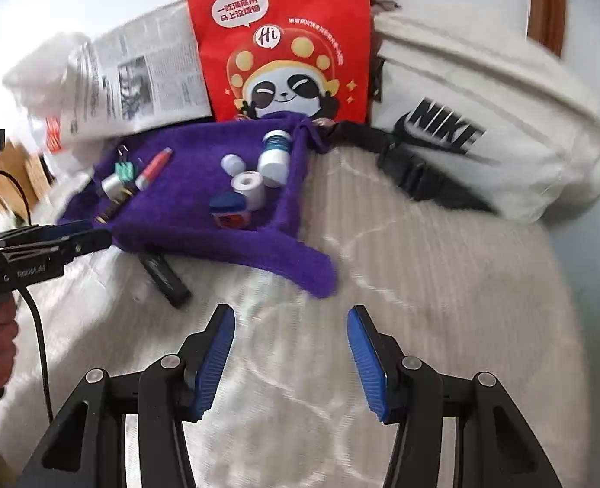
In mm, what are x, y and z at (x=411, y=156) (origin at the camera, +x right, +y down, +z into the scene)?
(119, -93, 257)

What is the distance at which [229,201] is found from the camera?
23.7cm

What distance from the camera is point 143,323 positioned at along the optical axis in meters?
0.205

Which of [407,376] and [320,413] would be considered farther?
[320,413]

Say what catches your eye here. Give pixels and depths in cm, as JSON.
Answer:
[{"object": "red panda bag", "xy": [280, 35], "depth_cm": 25.5}, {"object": "white nike bag", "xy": [479, 130], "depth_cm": 21.4}]

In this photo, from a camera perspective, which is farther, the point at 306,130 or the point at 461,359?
the point at 306,130

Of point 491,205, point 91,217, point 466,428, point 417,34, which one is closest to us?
point 466,428

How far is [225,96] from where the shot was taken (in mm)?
328

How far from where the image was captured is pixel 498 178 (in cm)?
22.4

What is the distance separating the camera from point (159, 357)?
18.5 centimetres

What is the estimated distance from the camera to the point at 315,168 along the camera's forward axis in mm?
320

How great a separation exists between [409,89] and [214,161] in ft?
0.874

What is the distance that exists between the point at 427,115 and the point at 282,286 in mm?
245

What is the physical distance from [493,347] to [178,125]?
486 mm

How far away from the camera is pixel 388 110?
299mm

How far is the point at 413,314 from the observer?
0.196 meters

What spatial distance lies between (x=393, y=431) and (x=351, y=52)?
0.379 metres

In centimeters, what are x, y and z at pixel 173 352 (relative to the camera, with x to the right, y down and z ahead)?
(-10.3, 8.9, 18.8)
